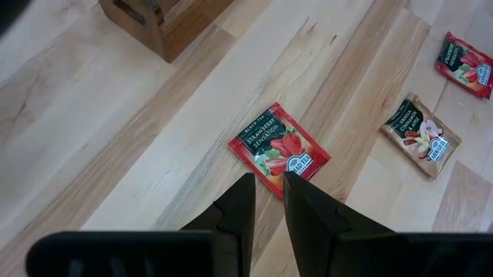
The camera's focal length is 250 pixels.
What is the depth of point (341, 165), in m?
0.241
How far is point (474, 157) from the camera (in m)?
0.269
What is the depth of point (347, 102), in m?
0.261
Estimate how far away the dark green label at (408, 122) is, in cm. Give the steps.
Real size ≈ 2.9 cm
Endpoints: (396, 111), (418, 130)
Size in the image = sqrt((418 - 396)^2 + (130 - 111)^2) = 29 px
Depth = focal length * real size / size in the image = 250 * 2.9 / 29 = 25.0 cm
